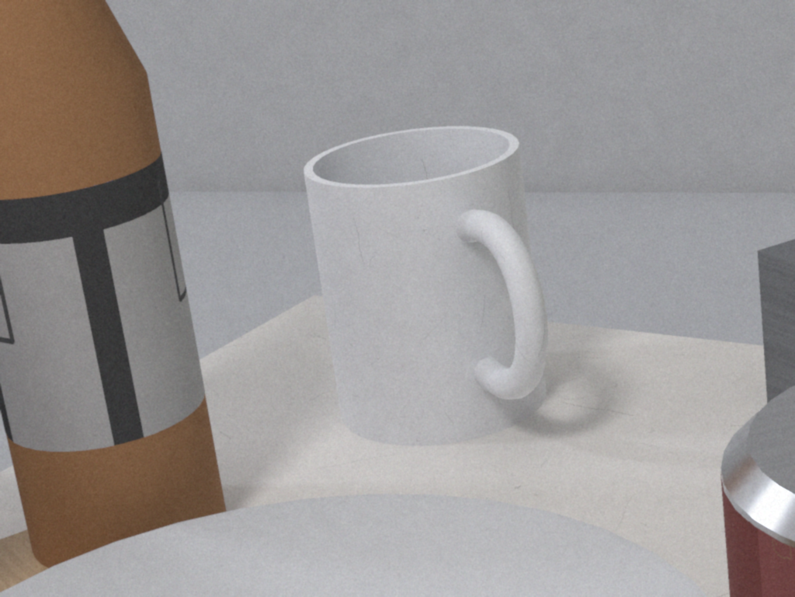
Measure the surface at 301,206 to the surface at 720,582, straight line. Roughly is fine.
About 3.3m.
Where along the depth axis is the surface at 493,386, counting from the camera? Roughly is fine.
About 0.5m.
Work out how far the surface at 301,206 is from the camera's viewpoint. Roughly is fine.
About 3.7m.
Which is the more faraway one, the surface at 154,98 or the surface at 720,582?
The surface at 154,98.
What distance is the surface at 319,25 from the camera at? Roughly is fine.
About 3.6m.
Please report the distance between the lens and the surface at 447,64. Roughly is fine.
About 3.6m.
